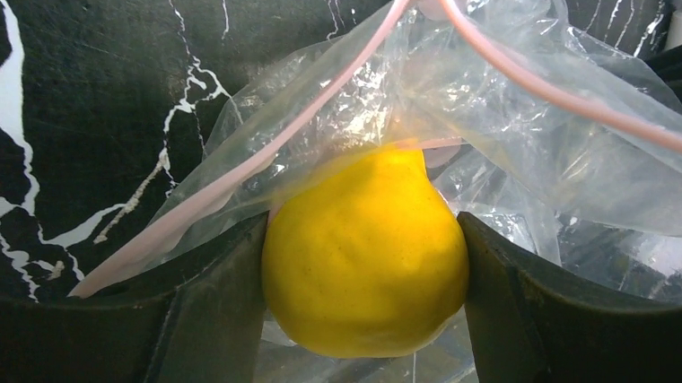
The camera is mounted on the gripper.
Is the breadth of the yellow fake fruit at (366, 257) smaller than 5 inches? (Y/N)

Y

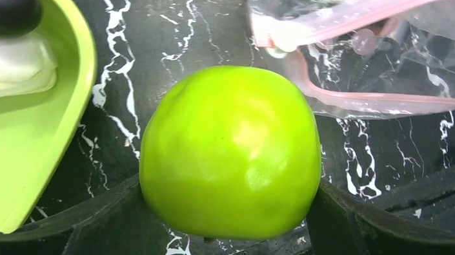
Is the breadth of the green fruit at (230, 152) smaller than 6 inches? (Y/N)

Y

